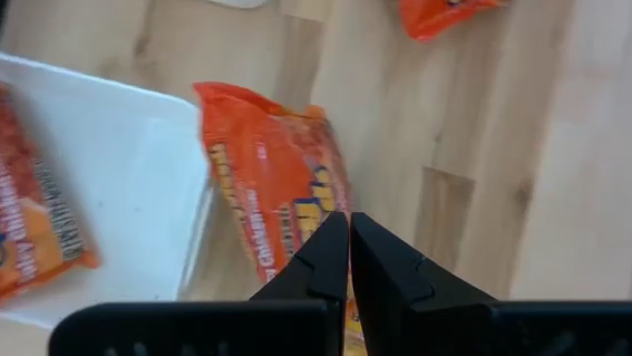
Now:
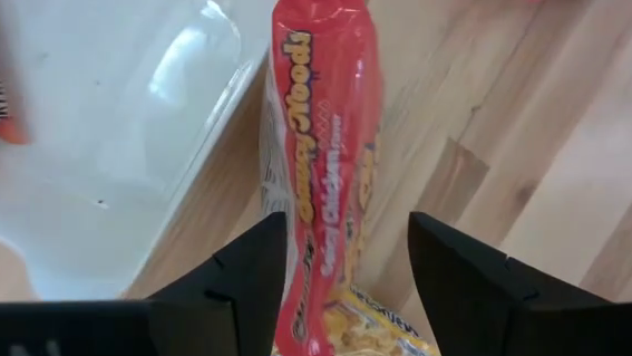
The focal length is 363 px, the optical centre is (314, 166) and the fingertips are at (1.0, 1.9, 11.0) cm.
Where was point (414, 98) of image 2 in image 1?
[378, 147]
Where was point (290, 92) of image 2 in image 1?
[220, 183]
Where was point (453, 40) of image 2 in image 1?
[394, 90]
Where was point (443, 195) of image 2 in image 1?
[437, 219]
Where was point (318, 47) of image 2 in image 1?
[230, 148]
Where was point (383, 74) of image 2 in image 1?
[338, 139]
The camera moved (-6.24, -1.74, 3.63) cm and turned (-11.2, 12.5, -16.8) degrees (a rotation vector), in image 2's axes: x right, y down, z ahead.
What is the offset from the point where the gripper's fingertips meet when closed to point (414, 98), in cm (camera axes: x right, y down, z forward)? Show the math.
Same point in image 1: (378, 147)
Lens distortion: small
With the camera's turn undone = (378, 147) rotated by (11.2, -12.5, 16.8) degrees = (313, 84)
Disparity in x = 313 - 414 = -101 px
Pixels from centre = 313 - 314 = -1 px
Depth = (focal length * move right - pixels from centre * move ahead) / disparity = (363 * (-6.24) - (-1) * 3.63) / (-101) = (-2265.12 - (-3.63)) / (-101) = -2261.49 / (-101) = 22.4 cm
Right of the camera = (x - centre x) * depth / focal length = (414 - 314) * 22.4 / 363 = 6.2 cm
Down from the camera = (y - centre y) * depth / focal length = (98 - 166) * 22.4 / 363 = -4.2 cm
From the fingertips = (right, down, depth) - fingertips = (6.2, -4.2, 22.4) - (1.0, 1.9, 11.0) = (5.2, -6.1, 11.4) cm
Would the fingertips close on that exact spot? no
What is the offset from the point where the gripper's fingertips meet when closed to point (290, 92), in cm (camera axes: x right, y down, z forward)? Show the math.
Same point in image 1: (220, 183)
Lens distortion: small
With the camera's turn undone = (220, 183) rotated by (11.2, -12.5, 16.8) degrees = (137, 67)
Disparity in x = 137 - 290 = -153 px
Pixels from centre = 137 - 314 = -177 px
Depth = (focal length * move right - pixels from centre * move ahead) / disparity = (363 * (-6.24) - (-177) * 3.63) / (-153) = (-2265.12 - (-642.51)) / (-153) = -1622.61 / (-153) = 10.6 cm
Right of the camera = (x - centre x) * depth / focal length = (290 - 314) * 10.6 / 363 = -0.7 cm
Down from the camera = (y - centre y) * depth / focal length = (92 - 166) * 10.6 / 363 = -2.2 cm
From the fingertips = (right, down, depth) - fingertips = (-0.7, -2.2, 10.6) - (1.0, 1.9, 11.0) = (-1.7, -4.1, -0.4) cm
Would the fingertips close on that exact spot? no
